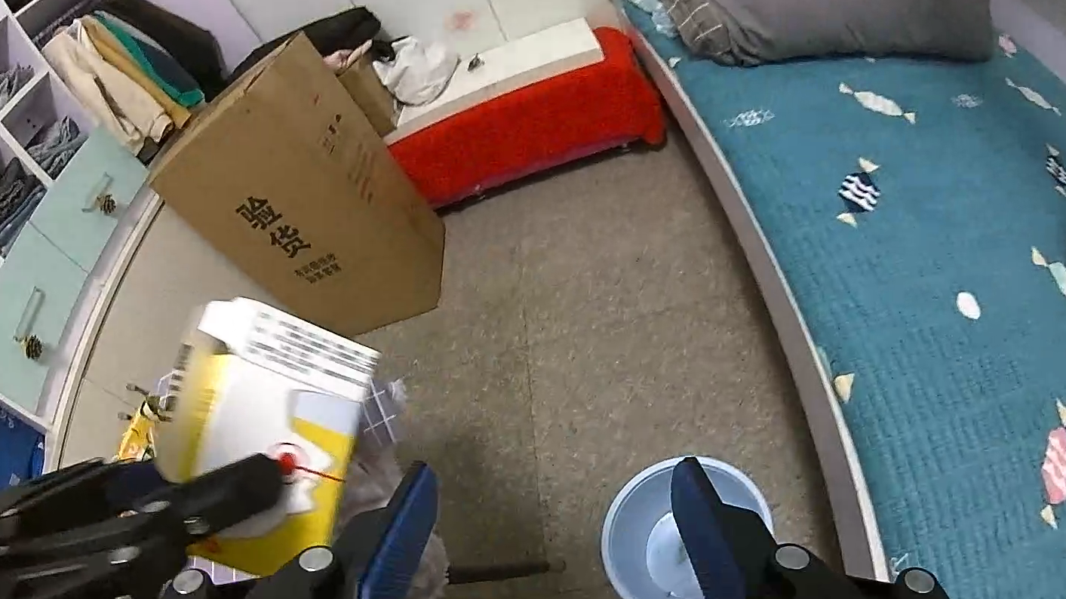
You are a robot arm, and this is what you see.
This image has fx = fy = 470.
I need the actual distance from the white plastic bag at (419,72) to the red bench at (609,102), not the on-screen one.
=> approx 57.3cm
